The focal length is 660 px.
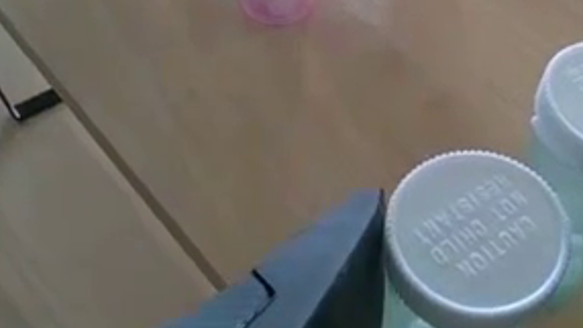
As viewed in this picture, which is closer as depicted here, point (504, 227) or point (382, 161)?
point (504, 227)

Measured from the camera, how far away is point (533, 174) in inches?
3.69

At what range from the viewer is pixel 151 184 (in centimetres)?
17.3

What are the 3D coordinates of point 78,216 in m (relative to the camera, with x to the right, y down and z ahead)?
(-0.097, 0.024, 0.343)

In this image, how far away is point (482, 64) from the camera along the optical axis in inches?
7.51

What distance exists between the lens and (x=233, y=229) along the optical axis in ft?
0.538

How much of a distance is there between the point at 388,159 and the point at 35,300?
0.675ft

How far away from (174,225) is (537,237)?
99mm

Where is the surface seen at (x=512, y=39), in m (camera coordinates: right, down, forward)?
(0.068, -0.038, 0.196)

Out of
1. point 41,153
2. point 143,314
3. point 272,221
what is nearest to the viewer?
point 272,221

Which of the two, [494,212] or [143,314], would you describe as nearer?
[494,212]

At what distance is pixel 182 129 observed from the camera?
0.596 ft

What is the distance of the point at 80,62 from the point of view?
0.197m

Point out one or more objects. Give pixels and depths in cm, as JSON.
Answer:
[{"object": "shelf", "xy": [184, 98], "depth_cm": 18.8}, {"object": "teal bottle", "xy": [469, 265], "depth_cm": 8.7}]

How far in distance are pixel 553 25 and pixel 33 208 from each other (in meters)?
0.258

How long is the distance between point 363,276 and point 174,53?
12.8cm

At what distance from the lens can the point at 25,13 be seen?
20.9 cm

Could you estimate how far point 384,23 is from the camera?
20.2 centimetres
